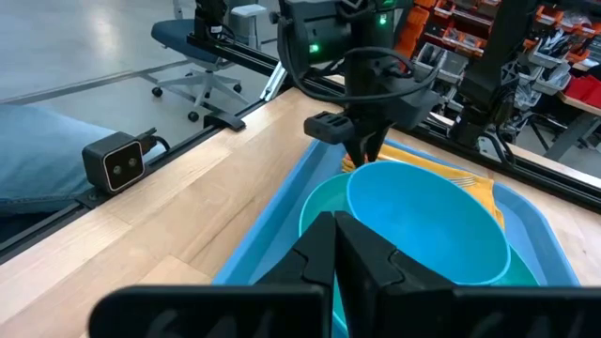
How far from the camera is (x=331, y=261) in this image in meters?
0.07

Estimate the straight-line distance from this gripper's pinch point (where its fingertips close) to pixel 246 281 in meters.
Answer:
0.18

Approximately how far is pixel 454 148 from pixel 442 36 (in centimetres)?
190.6

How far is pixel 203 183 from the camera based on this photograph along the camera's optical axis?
0.35 metres

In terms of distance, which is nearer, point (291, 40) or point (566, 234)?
point (291, 40)

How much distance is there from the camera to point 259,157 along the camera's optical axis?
425mm

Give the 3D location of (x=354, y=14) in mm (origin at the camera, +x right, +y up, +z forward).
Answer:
(56, 165, 318)

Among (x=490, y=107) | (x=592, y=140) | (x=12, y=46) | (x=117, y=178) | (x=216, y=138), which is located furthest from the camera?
(x=592, y=140)

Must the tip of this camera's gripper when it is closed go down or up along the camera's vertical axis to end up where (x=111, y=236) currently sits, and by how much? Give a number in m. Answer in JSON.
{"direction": "down", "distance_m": 0.041}

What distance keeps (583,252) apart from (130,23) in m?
3.84

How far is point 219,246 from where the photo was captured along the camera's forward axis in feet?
0.96

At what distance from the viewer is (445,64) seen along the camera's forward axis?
206.3cm

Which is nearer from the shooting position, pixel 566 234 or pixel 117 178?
pixel 117 178

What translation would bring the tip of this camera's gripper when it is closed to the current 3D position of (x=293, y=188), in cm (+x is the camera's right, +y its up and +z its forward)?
(-2.0, -0.2, 25.0)

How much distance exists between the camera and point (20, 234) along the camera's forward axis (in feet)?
0.83

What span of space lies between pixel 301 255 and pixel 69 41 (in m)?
3.21

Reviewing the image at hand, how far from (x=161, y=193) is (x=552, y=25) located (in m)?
2.17

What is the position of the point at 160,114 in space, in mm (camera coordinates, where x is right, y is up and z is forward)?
(-911, 364, 1944)

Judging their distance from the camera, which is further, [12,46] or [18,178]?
[12,46]

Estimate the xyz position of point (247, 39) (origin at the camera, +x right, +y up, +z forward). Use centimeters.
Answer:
(-34.5, 83.2, 192.3)

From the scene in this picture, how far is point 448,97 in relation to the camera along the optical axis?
1.98m

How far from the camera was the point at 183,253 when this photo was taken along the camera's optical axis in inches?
10.94

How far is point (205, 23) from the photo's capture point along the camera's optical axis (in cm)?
67.0

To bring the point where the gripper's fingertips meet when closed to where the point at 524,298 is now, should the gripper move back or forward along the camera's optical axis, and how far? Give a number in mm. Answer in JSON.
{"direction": "back", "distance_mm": 75}

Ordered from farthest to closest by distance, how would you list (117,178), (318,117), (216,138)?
1. (216,138)
2. (318,117)
3. (117,178)

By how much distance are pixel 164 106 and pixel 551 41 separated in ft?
7.72

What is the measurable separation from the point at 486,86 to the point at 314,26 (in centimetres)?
35.0
